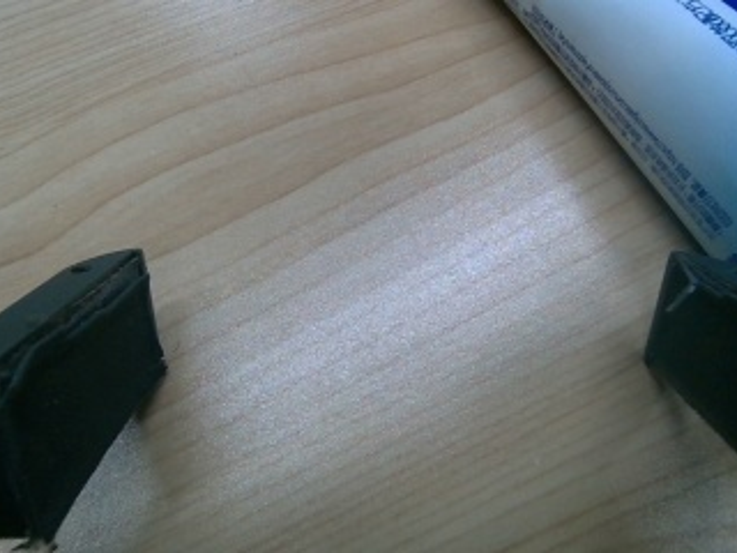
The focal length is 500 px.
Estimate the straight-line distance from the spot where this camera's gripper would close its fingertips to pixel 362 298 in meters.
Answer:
0.014

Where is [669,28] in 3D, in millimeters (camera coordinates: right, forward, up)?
(59, 96, 48)

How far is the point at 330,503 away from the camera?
3.50 inches

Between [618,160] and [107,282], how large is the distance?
0.362 feet

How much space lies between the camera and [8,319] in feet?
0.204

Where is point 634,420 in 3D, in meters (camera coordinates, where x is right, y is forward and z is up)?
(0.051, 0.095, -0.028)

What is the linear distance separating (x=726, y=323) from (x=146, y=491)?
3.78 inches

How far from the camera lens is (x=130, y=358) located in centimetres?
7.7

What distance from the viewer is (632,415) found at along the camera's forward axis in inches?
3.75

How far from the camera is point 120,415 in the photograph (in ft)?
0.249

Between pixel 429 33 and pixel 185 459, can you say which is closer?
pixel 185 459

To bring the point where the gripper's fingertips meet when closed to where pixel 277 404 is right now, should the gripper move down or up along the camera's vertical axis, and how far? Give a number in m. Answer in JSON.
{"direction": "down", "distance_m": 0.022}

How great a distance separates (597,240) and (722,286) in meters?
0.044

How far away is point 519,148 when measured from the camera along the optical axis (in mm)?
118

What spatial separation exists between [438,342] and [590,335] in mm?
31

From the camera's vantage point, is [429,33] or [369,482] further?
[429,33]

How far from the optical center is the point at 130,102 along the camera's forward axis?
4.79 inches

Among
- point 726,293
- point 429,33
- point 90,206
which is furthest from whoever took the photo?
point 429,33

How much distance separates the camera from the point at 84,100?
0.122 meters

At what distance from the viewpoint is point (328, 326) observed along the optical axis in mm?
101

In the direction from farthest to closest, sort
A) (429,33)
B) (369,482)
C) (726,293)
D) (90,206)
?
(429,33) → (90,206) → (369,482) → (726,293)

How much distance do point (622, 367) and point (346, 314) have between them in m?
0.056

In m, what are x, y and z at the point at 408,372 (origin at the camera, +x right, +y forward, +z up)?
(0.008, 0.098, -0.019)

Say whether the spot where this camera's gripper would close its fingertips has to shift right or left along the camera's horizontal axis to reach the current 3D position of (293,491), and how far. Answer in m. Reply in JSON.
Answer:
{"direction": "left", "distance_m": 0.024}

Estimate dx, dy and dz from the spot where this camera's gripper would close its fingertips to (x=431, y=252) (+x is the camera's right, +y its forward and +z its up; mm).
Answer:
(3, -4, 7)

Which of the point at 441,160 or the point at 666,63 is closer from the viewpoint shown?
the point at 666,63

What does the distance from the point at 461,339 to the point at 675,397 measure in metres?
0.043
